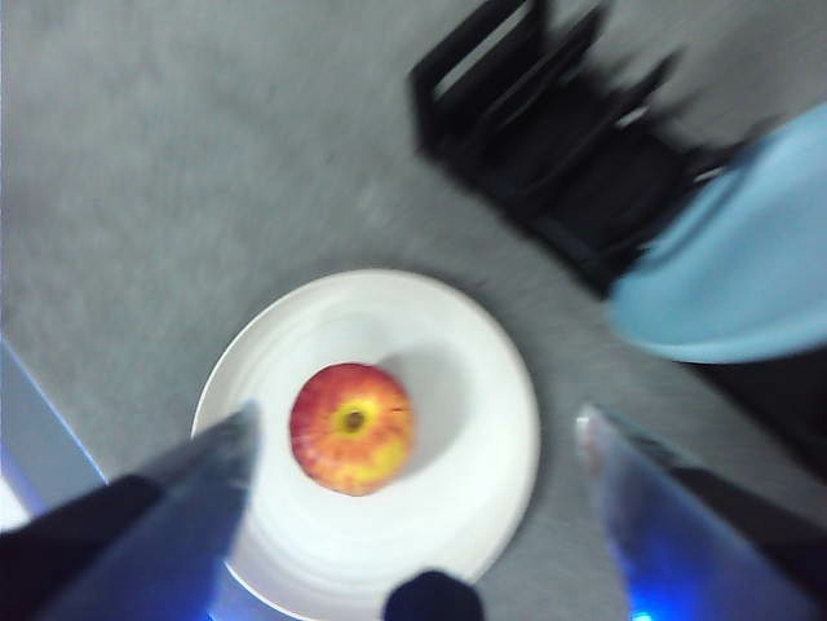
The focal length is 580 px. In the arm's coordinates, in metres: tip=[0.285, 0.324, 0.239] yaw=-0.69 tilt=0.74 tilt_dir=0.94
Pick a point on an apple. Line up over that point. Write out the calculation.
Apple: at (353, 427)
Where the gripper would land: (439, 491)
Offset right in the picture ≈ -0.043 m
Offset up in the picture ≈ 0.027 m
Picture right, in the arm's axes = (cos(yaw), sin(yaw)) = (cos(-0.69), sin(-0.69)) = (0.771, -0.637)
Picture up, in the arm's axes = (-sin(yaw), cos(yaw)) = (0.637, 0.771)
Move = offset right × picture right + offset up × picture up = -0.043 × (0.771, -0.637) + 0.027 × (0.637, 0.771) = (-0.016, 0.048) m
Goal = tip + move = (0.285, 0.324) + (-0.016, 0.048) = (0.269, 0.372) m
Length of the move = √((-0.016)² + 0.048²) = 0.051 m
Lined up already (within 0.02 m)? 0.051 ≥ 0.02, so no
